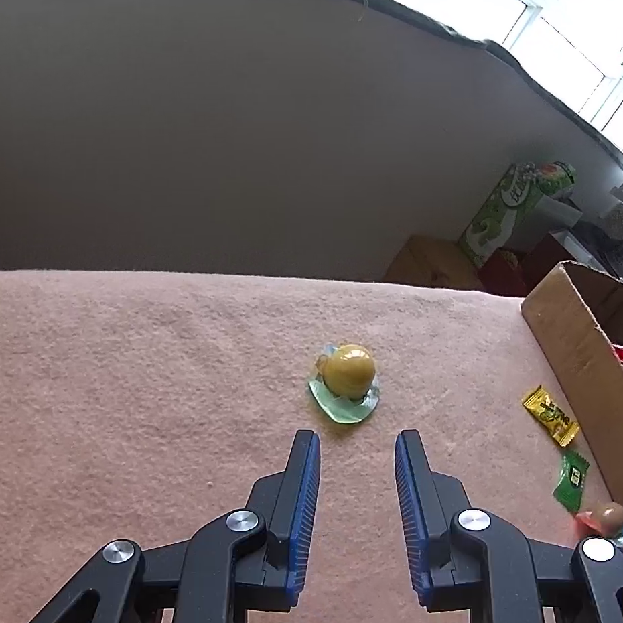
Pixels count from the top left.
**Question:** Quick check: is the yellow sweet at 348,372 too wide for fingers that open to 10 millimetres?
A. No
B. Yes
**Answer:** B. Yes

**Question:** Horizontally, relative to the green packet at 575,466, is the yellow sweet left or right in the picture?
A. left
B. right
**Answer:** A. left

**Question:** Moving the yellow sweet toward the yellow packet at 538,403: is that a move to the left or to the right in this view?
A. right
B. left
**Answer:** A. right

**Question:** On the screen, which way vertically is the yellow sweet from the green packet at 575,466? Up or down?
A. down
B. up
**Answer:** B. up

